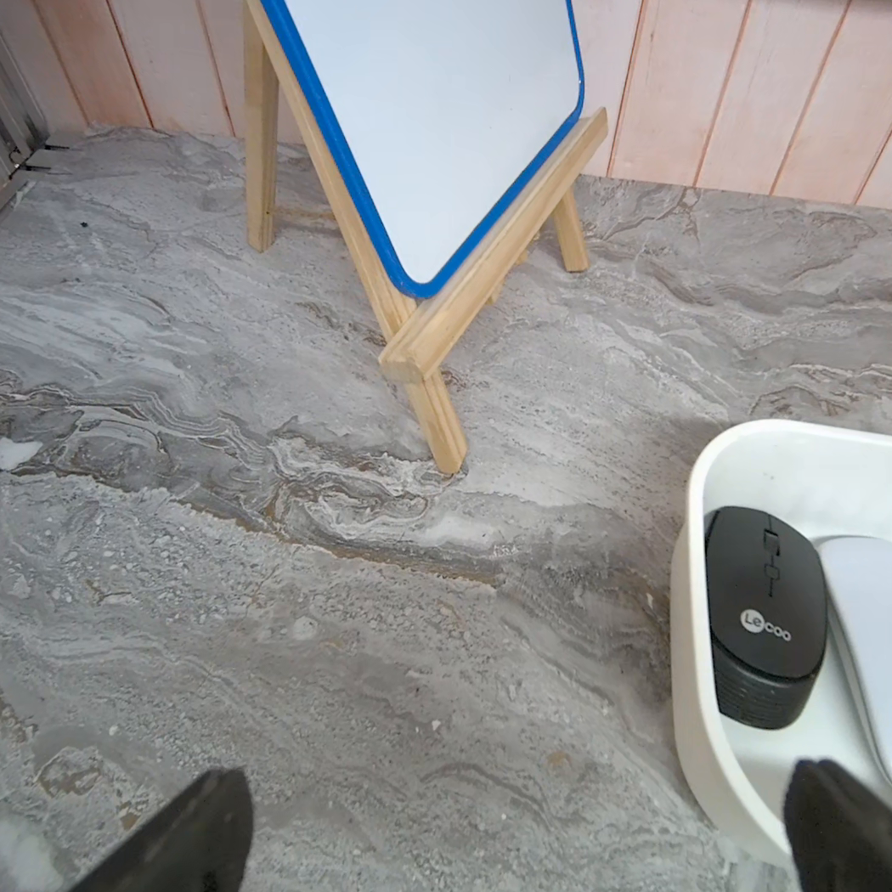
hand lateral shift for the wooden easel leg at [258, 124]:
left: 0.140 metres
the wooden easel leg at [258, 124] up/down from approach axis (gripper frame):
up: 0.100 metres
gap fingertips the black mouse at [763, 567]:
0.188 metres
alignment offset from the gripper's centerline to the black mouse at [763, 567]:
right: 0.107 metres and down: 0.064 metres
